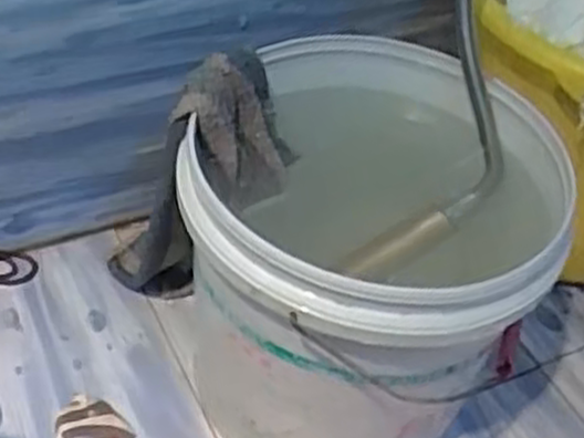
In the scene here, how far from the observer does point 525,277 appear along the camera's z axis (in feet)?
1.812

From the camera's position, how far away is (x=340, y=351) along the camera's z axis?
1.840 ft

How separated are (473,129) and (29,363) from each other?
42.2cm

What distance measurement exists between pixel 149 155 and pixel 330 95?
0.649 feet

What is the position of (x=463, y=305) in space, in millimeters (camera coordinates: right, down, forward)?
(101, 51, 536)

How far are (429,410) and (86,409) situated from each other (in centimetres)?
28.3

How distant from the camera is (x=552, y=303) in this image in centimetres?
87.8

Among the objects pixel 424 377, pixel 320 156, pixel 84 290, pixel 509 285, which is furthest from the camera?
pixel 84 290

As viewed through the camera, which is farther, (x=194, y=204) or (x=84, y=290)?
(x=84, y=290)

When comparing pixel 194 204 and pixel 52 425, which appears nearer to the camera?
pixel 194 204

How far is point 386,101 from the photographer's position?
0.750 metres

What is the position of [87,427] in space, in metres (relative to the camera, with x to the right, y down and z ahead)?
(-0.168, 0.172, 0.724)

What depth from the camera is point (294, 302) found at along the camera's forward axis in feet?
1.759

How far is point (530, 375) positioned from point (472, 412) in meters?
0.073

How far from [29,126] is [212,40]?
0.177 meters

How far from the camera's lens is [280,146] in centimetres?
67.5

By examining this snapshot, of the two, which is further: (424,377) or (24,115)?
(24,115)

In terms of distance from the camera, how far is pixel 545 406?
2.628ft

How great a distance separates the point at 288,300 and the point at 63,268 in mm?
369

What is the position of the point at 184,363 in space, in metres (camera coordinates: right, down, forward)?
(-0.095, 0.127, 0.778)

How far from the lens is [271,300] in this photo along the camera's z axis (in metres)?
0.550

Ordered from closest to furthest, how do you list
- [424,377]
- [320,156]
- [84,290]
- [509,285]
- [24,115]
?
1. [509,285]
2. [424,377]
3. [320,156]
4. [24,115]
5. [84,290]

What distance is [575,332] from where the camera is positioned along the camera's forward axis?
0.864m
